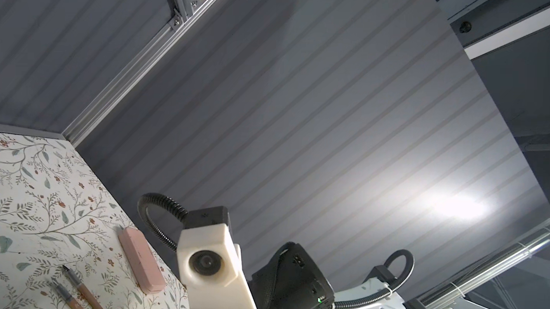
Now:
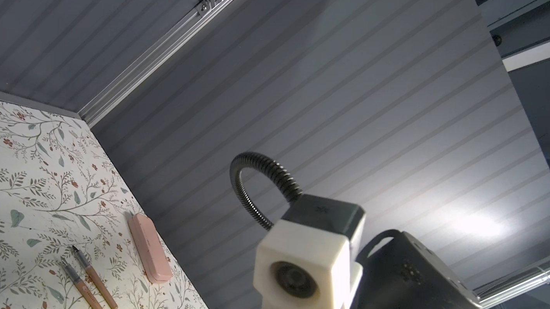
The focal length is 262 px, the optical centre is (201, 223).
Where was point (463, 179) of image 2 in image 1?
[439, 165]
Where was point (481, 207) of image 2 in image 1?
[459, 190]
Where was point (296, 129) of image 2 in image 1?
[276, 131]
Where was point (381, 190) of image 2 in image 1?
[363, 182]
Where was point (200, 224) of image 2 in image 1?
hidden
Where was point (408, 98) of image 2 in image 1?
[379, 91]
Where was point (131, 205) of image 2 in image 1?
[121, 219]
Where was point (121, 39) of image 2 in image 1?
[98, 60]
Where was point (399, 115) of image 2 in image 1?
[372, 108]
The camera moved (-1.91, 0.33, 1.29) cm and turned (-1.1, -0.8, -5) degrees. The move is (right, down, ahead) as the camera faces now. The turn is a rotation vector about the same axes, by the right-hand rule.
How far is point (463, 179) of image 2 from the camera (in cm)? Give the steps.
Same point in image 1: (439, 165)
Lens distortion: small
Without the rotation = (439, 165) rotated by (1.1, 0.8, 5) degrees = (451, 180)
Disparity in x = 451 − 463 = -12 px
Pixels from centre = 451 − 201 = 250 px
Depth = (focal length × move right − pixels from centre × move ahead) ÷ disparity = (262 × (-1.91) − 250 × 1.29) ÷ (-12) = (-500.42 − 322.5) ÷ (-12) = -822.92 ÷ (-12) = 68.6 cm
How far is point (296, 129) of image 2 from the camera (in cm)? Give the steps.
Same point in image 1: (276, 131)
Lens distortion: small, but non-square pixels can throw off triangulation
Depth ≈ 70.1 cm
